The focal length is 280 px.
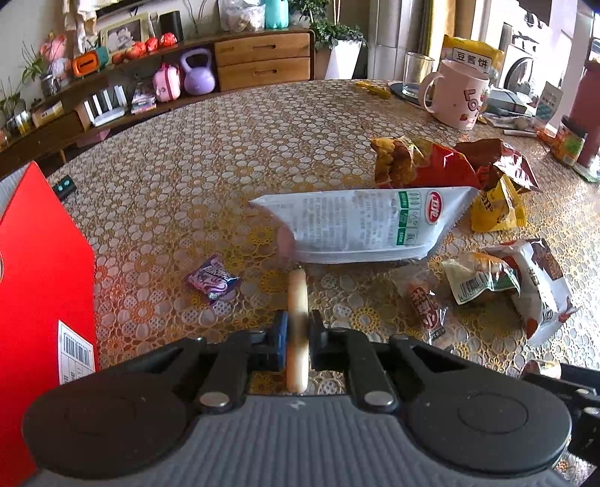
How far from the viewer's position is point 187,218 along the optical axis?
0.769 ft

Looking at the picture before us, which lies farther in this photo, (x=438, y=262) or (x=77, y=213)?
(x=77, y=213)

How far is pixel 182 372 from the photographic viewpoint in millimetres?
70

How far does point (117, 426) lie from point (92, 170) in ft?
1.27

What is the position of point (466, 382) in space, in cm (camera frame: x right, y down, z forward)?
(4.5, 3.5, 5.8)

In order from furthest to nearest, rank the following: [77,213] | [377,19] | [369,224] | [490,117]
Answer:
1. [377,19]
2. [490,117]
3. [77,213]
4. [369,224]

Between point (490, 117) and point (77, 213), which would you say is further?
point (490, 117)

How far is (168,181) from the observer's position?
0.894ft

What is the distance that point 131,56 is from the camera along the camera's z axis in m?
1.01

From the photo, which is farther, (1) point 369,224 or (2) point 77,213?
(2) point 77,213

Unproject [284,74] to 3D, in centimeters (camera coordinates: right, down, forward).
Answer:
(-6.5, -95.6, 131.6)

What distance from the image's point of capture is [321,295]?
186 mm

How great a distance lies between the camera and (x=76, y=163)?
1.071 ft

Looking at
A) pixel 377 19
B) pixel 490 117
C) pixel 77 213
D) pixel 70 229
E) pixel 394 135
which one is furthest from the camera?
pixel 377 19

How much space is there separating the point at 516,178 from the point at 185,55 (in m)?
1.55

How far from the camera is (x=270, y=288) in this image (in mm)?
189

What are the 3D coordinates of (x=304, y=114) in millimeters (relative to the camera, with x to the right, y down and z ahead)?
(10, -190, 362)

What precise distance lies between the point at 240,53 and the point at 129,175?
1.27m

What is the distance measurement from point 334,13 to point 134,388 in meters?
1.78

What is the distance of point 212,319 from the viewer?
0.573ft

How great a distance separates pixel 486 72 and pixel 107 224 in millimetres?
560

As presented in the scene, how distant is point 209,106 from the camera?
39.7cm

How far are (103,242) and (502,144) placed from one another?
412 millimetres
